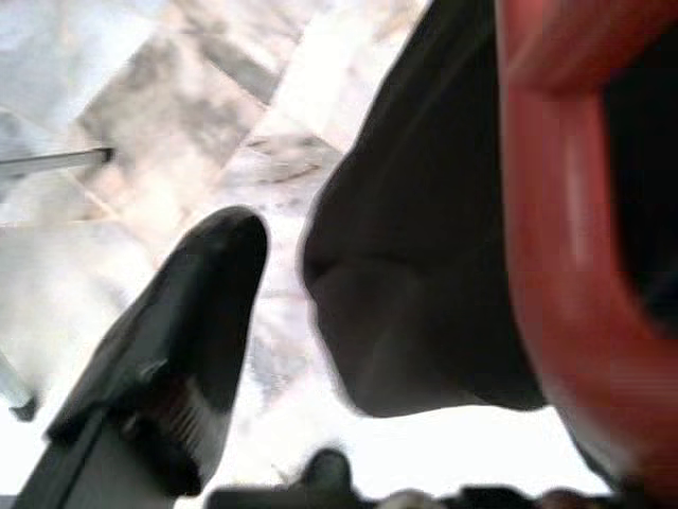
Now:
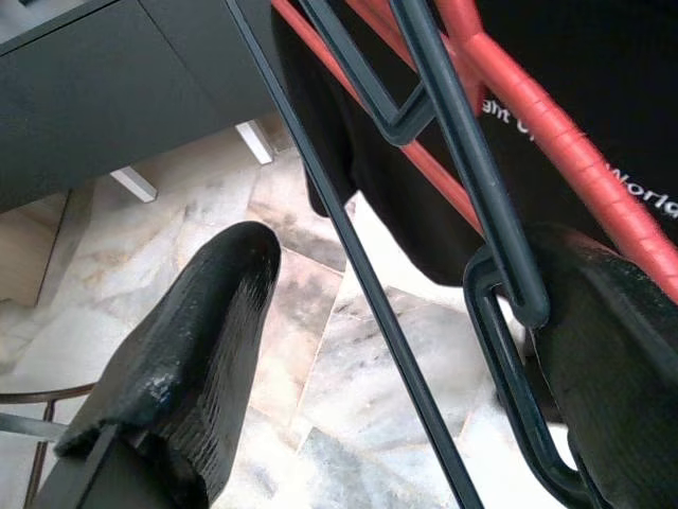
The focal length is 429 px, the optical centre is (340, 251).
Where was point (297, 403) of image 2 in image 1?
[176, 231]
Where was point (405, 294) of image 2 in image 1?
[329, 147]
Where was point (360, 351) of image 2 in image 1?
[263, 194]
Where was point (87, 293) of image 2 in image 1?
out of view
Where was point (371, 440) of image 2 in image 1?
hidden
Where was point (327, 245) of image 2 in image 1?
[258, 70]
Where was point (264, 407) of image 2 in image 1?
[135, 227]
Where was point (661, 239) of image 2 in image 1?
moved
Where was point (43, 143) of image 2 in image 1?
out of view
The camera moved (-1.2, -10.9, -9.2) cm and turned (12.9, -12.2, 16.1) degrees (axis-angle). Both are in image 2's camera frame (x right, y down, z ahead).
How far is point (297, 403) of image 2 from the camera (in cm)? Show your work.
Same point in image 1: (176, 231)
Lens distortion: small
With the camera's turn undone = (176, 231) rotated by (-12.9, 12.2, -16.1) degrees = (285, 359)
Disparity in y = 359 - 403 = -44 px
Pixels from centre = 359 - 251 = 108 px
Depth = (focal length × move down - pixels from centre × move ahead) / disparity = (429 × (-10.9) - 108 × (-9.2)) / (-44) = (-4676.1 - (-993.6)) / (-44) = -3682.5 / (-44) = 83.7 cm
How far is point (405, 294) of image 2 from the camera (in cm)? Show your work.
Same point in image 1: (329, 147)
Lens distortion: small
With the camera's turn undone = (329, 147) rotated by (-12.9, 12.2, -16.1) degrees = (405, 238)
Disparity in y = 238 - 294 = -56 px
Pixels from centre = 238 - 251 = -13 px
Depth = (focal length × move down - pixels from centre × move ahead) / disparity = (429 × (-10.9) - (-13) × (-9.2)) / (-56) = (-4676.1 - 119.6) / (-56) = -4795.7 / (-56) = 85.6 cm
